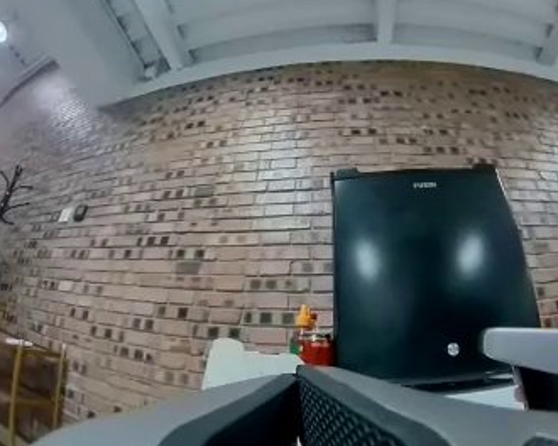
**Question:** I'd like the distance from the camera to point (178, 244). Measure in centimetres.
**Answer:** 106 centimetres

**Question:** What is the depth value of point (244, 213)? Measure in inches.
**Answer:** 42 inches

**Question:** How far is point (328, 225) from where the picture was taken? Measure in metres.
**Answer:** 0.96 metres

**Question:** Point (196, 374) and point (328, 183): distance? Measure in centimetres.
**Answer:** 90 centimetres

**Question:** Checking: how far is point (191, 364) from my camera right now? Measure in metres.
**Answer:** 0.81 metres

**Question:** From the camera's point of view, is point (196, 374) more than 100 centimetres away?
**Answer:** no

